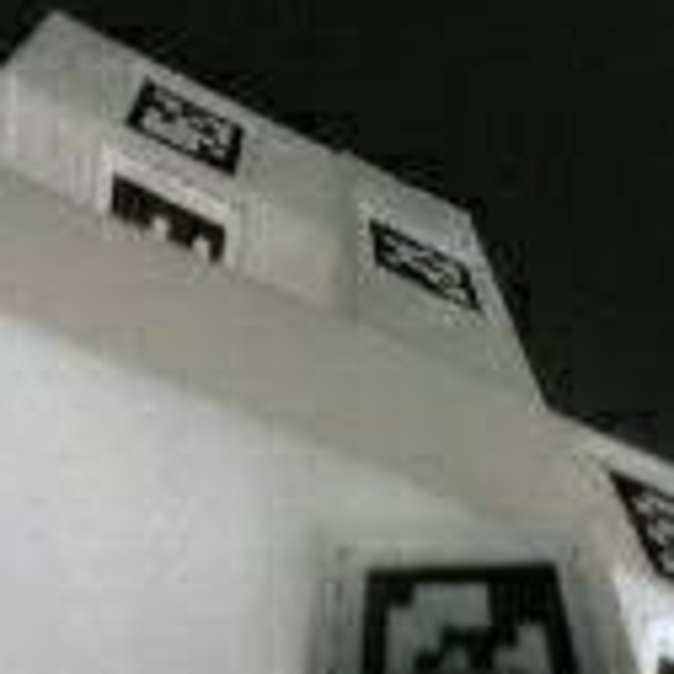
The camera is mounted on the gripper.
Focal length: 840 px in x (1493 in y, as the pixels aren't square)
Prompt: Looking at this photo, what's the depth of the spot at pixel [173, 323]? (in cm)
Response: 11.1 cm, roughly.

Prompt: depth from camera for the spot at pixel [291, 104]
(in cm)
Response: 19.2 cm from the camera.

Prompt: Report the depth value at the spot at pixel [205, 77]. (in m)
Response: The spot at pixel [205, 77] sits about 0.192 m away.

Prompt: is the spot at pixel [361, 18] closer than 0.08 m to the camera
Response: Nope

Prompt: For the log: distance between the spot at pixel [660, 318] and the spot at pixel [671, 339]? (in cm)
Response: ~0.5 cm

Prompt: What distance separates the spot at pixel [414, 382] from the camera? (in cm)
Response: I'd estimate 12.3 cm.

